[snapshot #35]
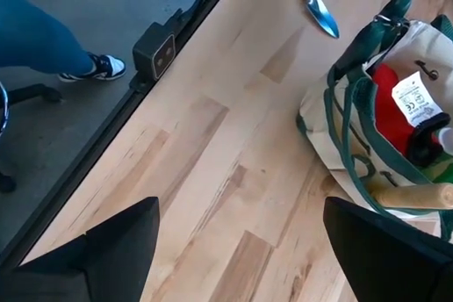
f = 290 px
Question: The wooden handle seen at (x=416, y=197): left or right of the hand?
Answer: Right

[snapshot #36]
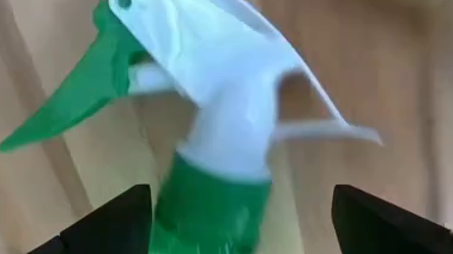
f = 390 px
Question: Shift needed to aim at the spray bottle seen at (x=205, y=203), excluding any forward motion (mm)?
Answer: 12 millimeters to the left, then 1 millimeter down

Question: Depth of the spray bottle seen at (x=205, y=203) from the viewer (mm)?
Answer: Approximately 107 millimeters

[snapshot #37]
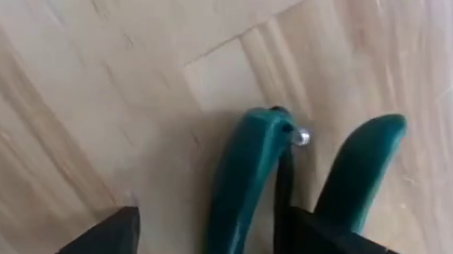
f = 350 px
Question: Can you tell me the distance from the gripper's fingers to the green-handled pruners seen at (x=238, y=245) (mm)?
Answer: Approximately 12 millimeters

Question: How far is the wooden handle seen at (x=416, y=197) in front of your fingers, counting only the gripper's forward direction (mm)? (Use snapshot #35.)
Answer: Approximately 90 millimeters

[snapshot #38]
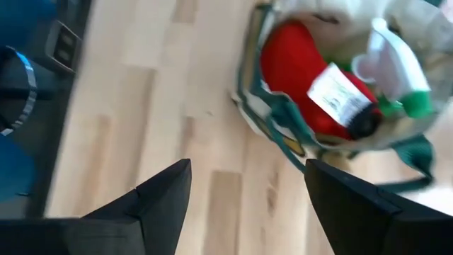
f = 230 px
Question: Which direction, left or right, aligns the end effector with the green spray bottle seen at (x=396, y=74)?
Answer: Right

